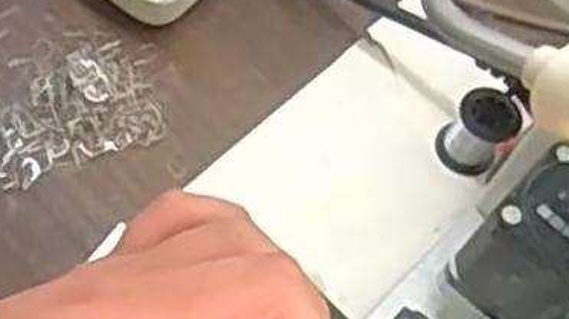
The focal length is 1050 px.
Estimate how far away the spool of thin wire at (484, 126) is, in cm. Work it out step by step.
Endpoints: (509, 90), (452, 172)
True span ≈ 4.4 cm
Span in the image = sqrt((509 - 452)^2 + (172 - 90)^2) = 100 px
Distance = focal length * true span / span in the image = 1050 * 4.4 / 100 = 46.2 cm
